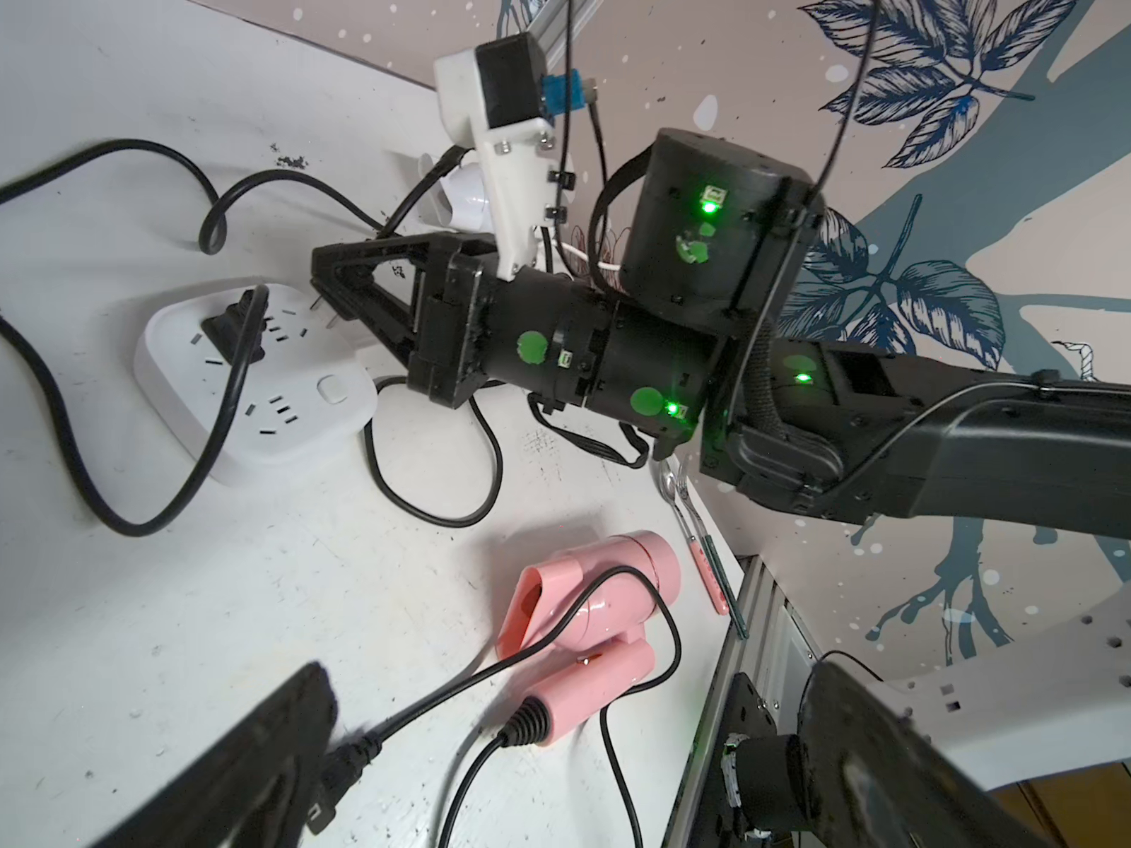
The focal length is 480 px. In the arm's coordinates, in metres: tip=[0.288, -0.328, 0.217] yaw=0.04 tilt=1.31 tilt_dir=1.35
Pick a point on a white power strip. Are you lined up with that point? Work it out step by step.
White power strip: at (307, 401)
Where the gripper would land if lowered vertically: (233, 786)
Gap right in the picture ≈ -0.043 m, ignoring height (the point only appears right of the landing spot because of the viewpoint)
Gap up in the picture ≈ 0.159 m
Picture right, in the arm's axes = (cos(yaw), sin(yaw)) = (cos(0.04), sin(0.04)) = (0.999, 0.040)
Picture up, in the arm's axes = (-sin(yaw), cos(yaw)) = (-0.040, 0.999)
Move = gap right · picture right + gap up · picture up = -0.043 · (0.999, 0.040) + 0.159 · (-0.040, 0.999) = (-0.049, 0.157) m
Target = tip + move = (0.288, -0.328) + (-0.049, 0.157) = (0.239, -0.171) m
Length of the move = √((-0.049)² + 0.157²) = 0.164 m
Lined up (within 0.02 m)? 0.164 ≥ 0.02, so no
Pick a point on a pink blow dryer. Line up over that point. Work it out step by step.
Pink blow dryer: at (604, 634)
Where the gripper would land if lowered vertically: (233, 786)
Gap right in the picture ≈ 0.189 m
Gap up in the picture ≈ 0.093 m
Picture right, in the arm's axes = (cos(yaw), sin(yaw)) = (cos(0.04), sin(0.04)) = (0.999, 0.040)
Picture up, in the arm's axes = (-sin(yaw), cos(yaw)) = (-0.040, 0.999)
Move = gap right · picture right + gap up · picture up = 0.189 · (0.999, 0.040) + 0.093 · (-0.040, 0.999) = (0.185, 0.100) m
Target = tip + move = (0.288, -0.328) + (0.185, 0.100) = (0.473, -0.228) m
Length of the move = √(0.185² + 0.100²) = 0.210 m
Lined up already (within 0.02 m)? 0.210 ≥ 0.02, so no
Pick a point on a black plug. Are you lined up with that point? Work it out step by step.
Black plug: at (223, 328)
Where the gripper would land if lowered vertically: (233, 786)
Gap right in the picture ≈ -0.092 m
Gap up in the picture ≈ 0.166 m
Picture right, in the arm's axes = (cos(yaw), sin(yaw)) = (cos(0.04), sin(0.04)) = (0.999, 0.040)
Picture up, in the arm's axes = (-sin(yaw), cos(yaw)) = (-0.040, 0.999)
Move = gap right · picture right + gap up · picture up = -0.092 · (0.999, 0.040) + 0.166 · (-0.040, 0.999) = (-0.099, 0.162) m
Target = tip + move = (0.288, -0.328) + (-0.099, 0.162) = (0.189, -0.166) m
Length of the move = √((-0.099)² + 0.162²) = 0.190 m
Lined up (within 0.02 m)? 0.190 ≥ 0.02, so no
